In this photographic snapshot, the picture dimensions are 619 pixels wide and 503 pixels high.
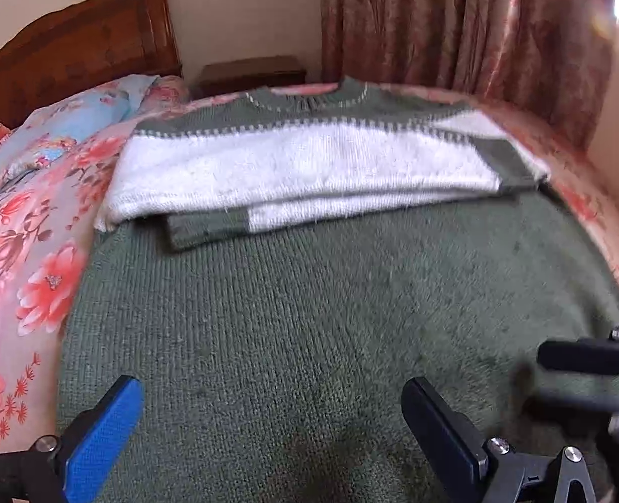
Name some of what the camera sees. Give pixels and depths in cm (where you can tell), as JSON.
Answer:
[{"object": "flowered curtain", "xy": [466, 11]}, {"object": "folded sleeves", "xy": [310, 172], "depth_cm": 20.6}, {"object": "wooden headboard", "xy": [73, 52]}, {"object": "small dark table", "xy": [252, 74], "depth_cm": 118.5}, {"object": "sweater", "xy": [325, 318], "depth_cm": 15.1}]

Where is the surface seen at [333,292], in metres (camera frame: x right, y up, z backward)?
(0.013, -0.021, -0.162)

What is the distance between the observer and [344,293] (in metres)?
0.161

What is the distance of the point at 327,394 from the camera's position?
0.126 m

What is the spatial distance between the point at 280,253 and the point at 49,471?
6.06 inches

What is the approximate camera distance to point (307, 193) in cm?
19.3

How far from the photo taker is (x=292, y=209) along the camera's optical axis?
0.189 m

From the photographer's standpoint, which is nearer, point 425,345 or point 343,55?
point 425,345

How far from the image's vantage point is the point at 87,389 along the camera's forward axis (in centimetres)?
10.6

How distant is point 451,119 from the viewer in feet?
0.937

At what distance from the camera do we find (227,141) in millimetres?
243

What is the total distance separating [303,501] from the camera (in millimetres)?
94

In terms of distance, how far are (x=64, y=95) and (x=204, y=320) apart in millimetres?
1746

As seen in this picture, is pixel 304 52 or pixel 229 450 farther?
pixel 304 52

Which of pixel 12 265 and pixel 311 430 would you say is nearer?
pixel 311 430

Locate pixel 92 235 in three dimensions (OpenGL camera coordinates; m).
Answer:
(-0.166, 0.017, -0.197)

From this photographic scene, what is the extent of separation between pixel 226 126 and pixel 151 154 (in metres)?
0.077

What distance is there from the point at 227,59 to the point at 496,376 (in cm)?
173.6
